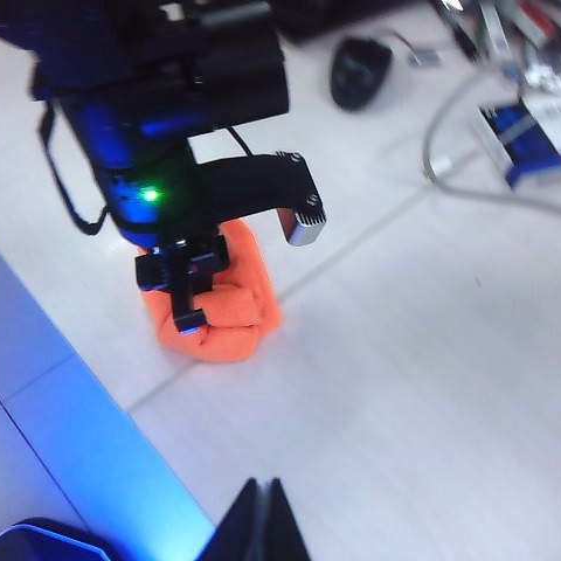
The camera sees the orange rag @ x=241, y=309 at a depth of 0.379 m.
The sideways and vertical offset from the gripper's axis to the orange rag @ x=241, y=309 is 0.047 m left and 0.135 m down.
